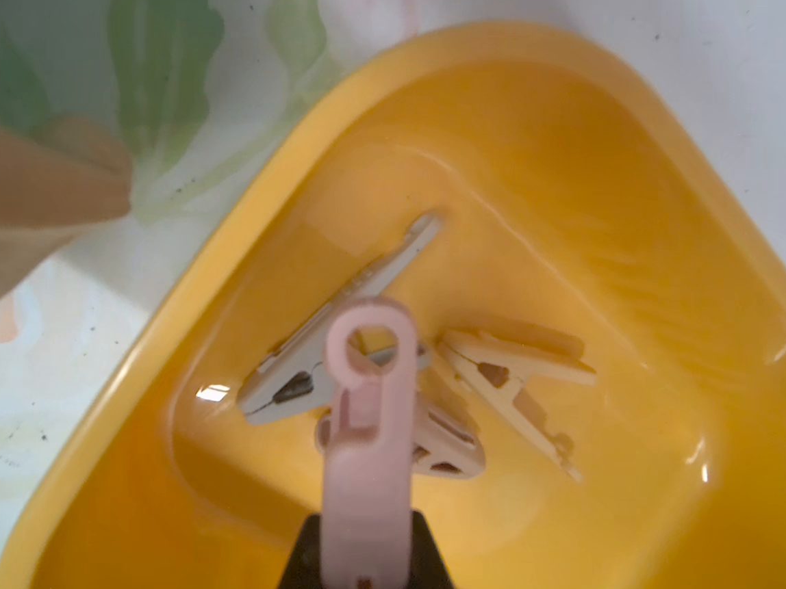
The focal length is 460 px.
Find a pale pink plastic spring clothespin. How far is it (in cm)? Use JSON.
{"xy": [361, 471], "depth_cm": 7.2}
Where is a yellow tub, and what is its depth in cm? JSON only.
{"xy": [736, 540], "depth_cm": 18.5}
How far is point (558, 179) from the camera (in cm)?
12.7
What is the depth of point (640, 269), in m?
0.14
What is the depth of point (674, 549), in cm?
20.0
